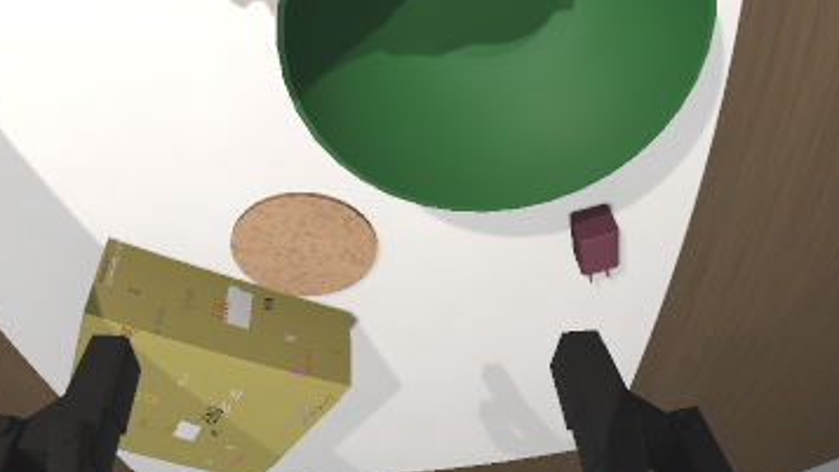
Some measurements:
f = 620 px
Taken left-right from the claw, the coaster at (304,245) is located 2.8 cm left.
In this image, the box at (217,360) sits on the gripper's left.
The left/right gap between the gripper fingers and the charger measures 15.8 cm right.
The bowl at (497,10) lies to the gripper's right.
